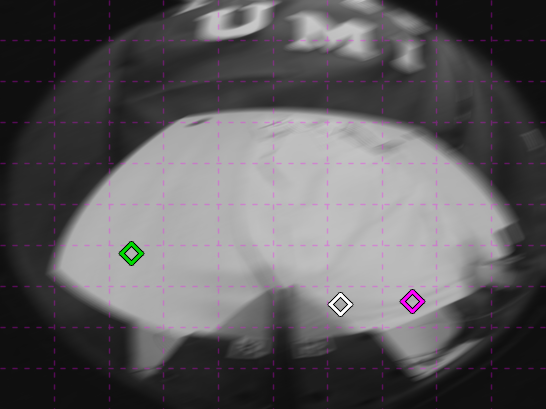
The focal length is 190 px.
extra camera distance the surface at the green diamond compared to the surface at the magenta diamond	56mm
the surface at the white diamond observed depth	138mm
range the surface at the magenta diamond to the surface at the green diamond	344mm
